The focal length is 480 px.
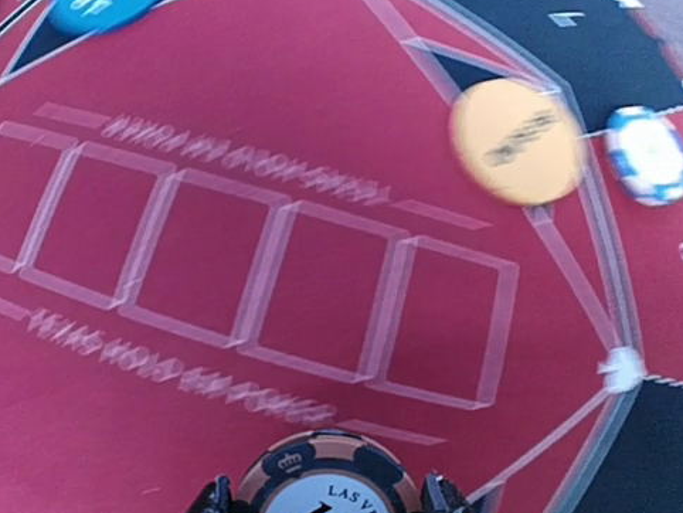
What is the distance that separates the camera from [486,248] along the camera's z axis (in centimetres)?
14.8

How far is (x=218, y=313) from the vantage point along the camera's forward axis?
133mm

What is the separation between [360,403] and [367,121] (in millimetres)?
89

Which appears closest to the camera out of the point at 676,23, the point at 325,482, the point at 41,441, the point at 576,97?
the point at 325,482

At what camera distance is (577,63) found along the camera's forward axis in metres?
0.176

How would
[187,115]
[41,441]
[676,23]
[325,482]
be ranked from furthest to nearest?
[676,23] > [187,115] > [41,441] > [325,482]

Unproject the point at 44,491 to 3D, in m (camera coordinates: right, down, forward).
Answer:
(-0.087, 0.070, 0.111)

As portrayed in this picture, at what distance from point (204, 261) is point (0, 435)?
0.086 m

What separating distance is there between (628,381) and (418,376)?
7.8 centimetres

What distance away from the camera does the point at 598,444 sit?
0.136 metres

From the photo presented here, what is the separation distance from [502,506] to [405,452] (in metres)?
0.037

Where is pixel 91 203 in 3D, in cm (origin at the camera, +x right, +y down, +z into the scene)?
(-7.8, -1.6, 13.6)

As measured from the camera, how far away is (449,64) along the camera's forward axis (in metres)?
0.166

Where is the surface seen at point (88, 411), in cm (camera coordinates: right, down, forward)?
(-7.2, 4.5, 12.0)

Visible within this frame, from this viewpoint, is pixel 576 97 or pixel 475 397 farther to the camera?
pixel 576 97

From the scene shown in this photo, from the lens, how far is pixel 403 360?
5.35 inches

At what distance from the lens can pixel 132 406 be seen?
0.122 metres

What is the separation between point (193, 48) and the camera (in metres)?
0.155

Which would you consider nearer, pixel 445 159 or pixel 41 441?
pixel 41 441

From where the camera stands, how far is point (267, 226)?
141mm

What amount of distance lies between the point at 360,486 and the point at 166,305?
0.076 meters

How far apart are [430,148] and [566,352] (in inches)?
3.17

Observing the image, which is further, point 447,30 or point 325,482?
point 447,30
